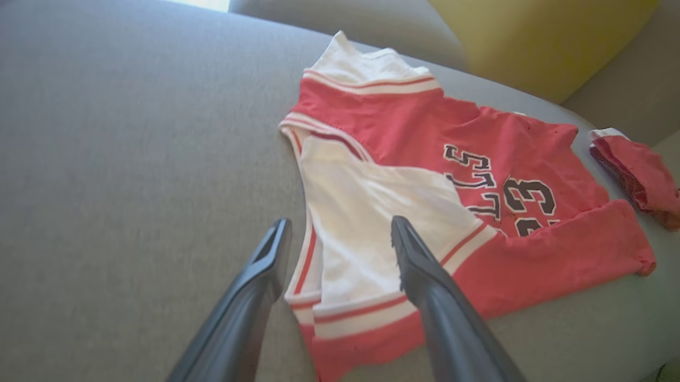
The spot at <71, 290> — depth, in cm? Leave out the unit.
11.6
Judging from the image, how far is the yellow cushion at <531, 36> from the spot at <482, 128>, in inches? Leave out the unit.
19.7
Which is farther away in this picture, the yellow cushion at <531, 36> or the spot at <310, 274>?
yellow cushion at <531, 36>
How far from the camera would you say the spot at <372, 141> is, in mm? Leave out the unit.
226
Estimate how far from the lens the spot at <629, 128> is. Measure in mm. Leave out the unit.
592
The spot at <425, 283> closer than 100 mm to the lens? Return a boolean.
true
